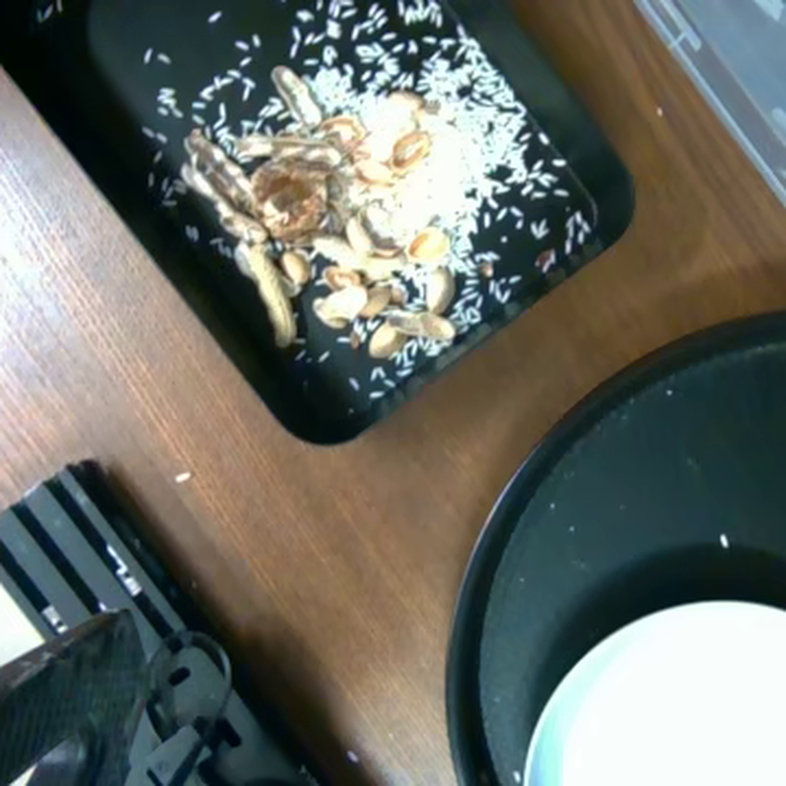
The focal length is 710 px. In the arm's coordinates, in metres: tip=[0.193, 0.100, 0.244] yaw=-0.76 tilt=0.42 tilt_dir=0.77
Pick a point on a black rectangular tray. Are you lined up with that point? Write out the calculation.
Black rectangular tray: pixel (92, 55)
Spot straight below the gripper: (482, 446)
Gap right in the picture ≈ -0.191 m
Gap up in the picture ≈ 0.188 m
Picture right, in the arm's axes = (cos(yaw), sin(yaw)) = (cos(-0.76), sin(-0.76)) = (0.725, -0.689)
Picture up, in the arm's axes = (-sin(yaw), cos(yaw)) = (0.689, 0.725)
Move = gap right · picture right + gap up · picture up = -0.191 · (0.725, -0.689) + 0.188 · (0.689, 0.725) = (-0.009, 0.268) m
Goal = tip + move = (0.193, 0.100) + (-0.009, 0.268) = (0.184, 0.368) m
Distance to move = √((-0.009)² + 0.268²) = 0.268 m
Lined up (within 0.02 m)? 0.268 ≥ 0.02, so no
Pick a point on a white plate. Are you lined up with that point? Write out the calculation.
White plate: pixel (695, 701)
Spot straight below the gripper: (482, 446)
Gap right in the picture ≈ 0.109 m
Gap up in the picture ≈ -0.129 m
Picture right, in the arm's axes = (cos(yaw), sin(yaw)) = (cos(-0.76), sin(-0.76)) = (0.725, -0.689)
Picture up, in the arm's axes = (-sin(yaw), cos(yaw)) = (0.689, 0.725)
Move = gap right · picture right + gap up · picture up = 0.109 · (0.725, -0.689) + (-0.129) · (0.689, 0.725) = (-0.010, -0.169) m
Goal = tip + move = (0.193, 0.100) + (-0.010, -0.169) = (0.183, -0.069) m
Distance to move = √((-0.010)² + (-0.169)²) = 0.169 m
Lined up (within 0.02 m)? 0.169 ≥ 0.02, so no
